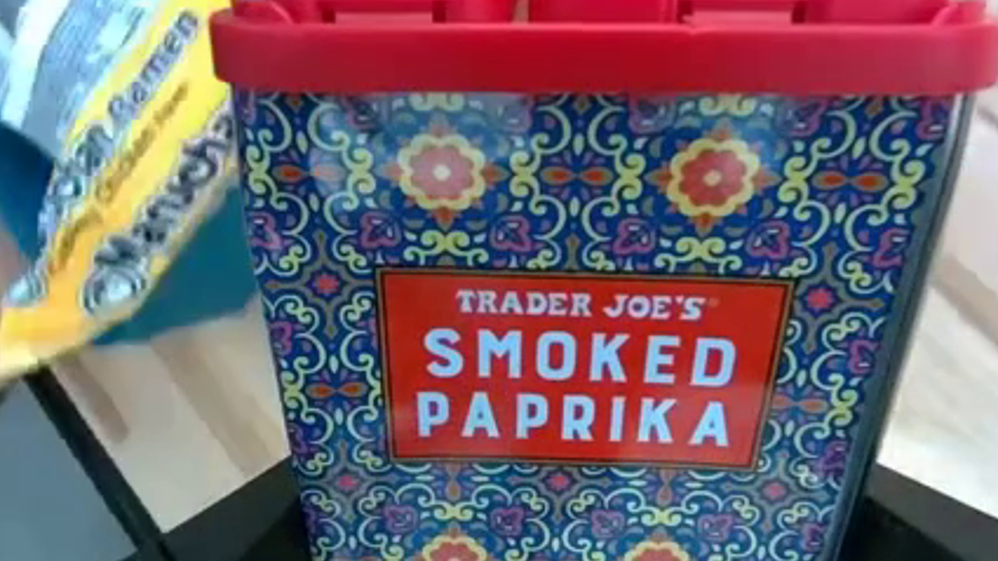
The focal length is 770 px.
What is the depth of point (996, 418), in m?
0.227
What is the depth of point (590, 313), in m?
0.069
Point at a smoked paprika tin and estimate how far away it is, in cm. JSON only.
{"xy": [597, 163], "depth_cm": 6.1}
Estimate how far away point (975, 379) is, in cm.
22.8
